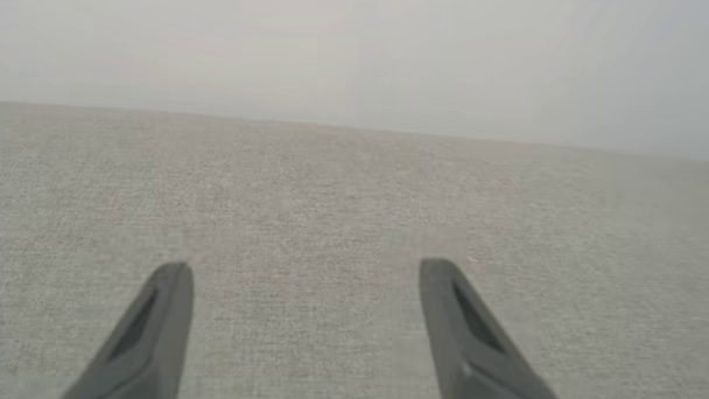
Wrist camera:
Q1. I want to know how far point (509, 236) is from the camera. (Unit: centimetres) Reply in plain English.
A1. Along the camera's viewing axis, point (509, 236) is 30.8 centimetres out.

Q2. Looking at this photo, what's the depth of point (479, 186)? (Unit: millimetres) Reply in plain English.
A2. In this image, the depth of point (479, 186) is roughly 356 millimetres.

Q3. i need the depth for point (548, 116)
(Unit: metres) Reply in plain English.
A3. Point (548, 116) is at a depth of 0.653 metres.

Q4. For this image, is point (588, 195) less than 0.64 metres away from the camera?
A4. Yes

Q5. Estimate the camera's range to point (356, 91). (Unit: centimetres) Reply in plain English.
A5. Point (356, 91) lies at roughly 61.2 centimetres from the camera.

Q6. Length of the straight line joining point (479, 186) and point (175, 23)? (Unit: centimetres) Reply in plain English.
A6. Between point (479, 186) and point (175, 23), the distance is 36.0 centimetres.

